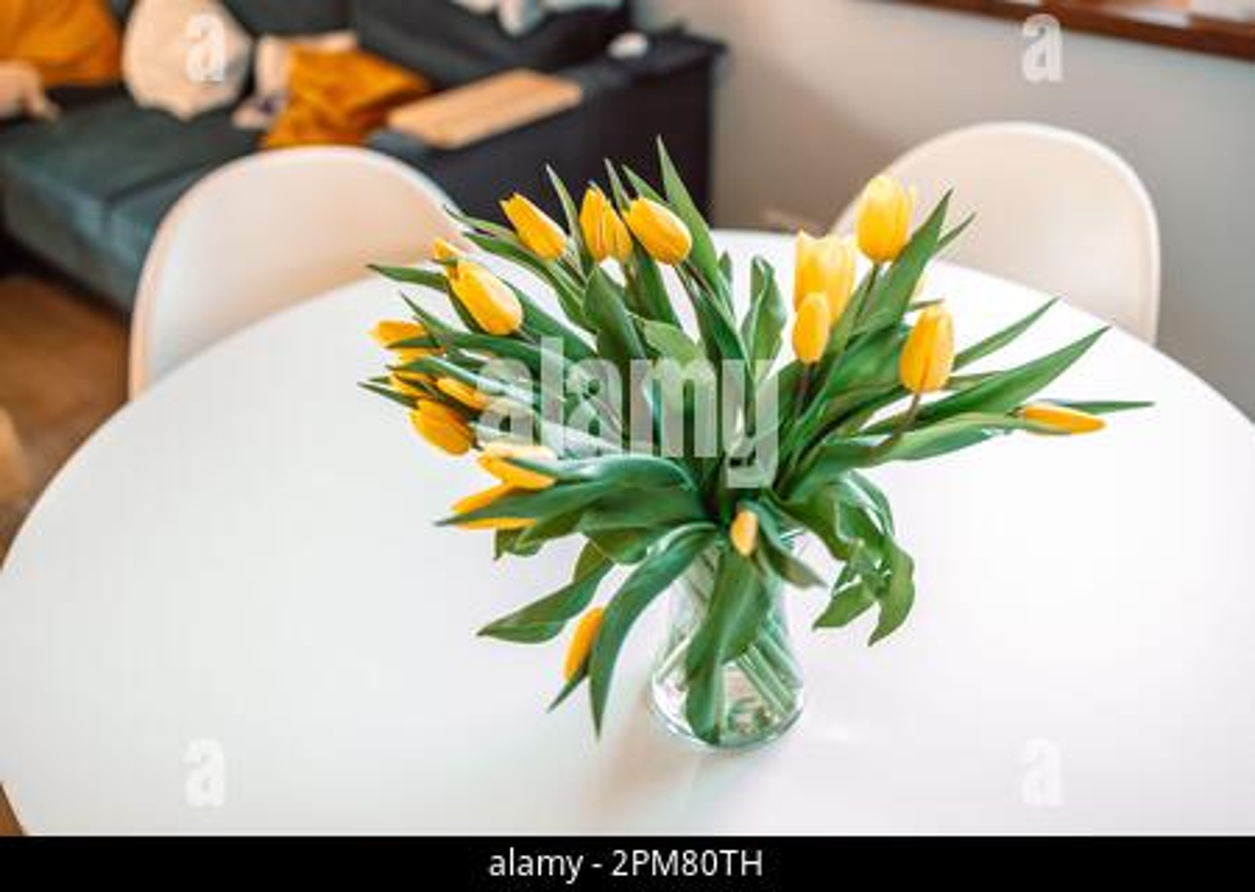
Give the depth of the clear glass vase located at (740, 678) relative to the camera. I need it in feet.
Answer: Somewhere near 4.9 ft.
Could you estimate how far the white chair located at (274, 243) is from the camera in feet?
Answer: 7.1 ft or so.
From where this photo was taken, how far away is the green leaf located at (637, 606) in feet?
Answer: Roughly 4.5 ft from the viewpoint.
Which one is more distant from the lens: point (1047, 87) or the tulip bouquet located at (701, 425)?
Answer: The farther one is point (1047, 87).
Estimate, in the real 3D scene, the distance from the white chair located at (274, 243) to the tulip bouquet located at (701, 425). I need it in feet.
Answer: They're about 2.9 ft apart.
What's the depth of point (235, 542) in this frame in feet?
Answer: The depth is 5.6 ft.
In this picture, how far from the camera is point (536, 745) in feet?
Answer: Looks like 5.0 ft.
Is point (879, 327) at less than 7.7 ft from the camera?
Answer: Yes
